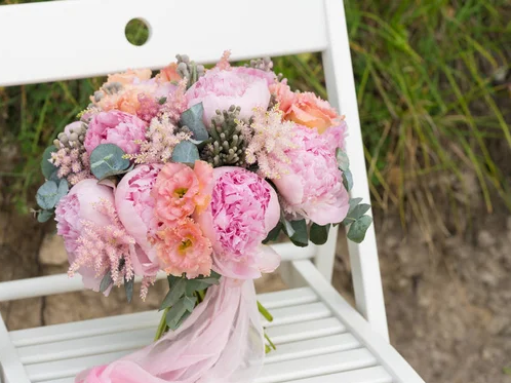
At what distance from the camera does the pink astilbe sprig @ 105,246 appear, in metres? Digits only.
1.25
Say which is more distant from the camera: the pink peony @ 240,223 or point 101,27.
point 101,27
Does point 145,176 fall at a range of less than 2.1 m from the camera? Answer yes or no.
Yes
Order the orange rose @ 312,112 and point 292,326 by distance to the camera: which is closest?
orange rose @ 312,112
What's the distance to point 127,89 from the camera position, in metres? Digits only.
1.34
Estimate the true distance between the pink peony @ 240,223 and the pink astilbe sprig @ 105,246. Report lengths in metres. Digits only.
0.14
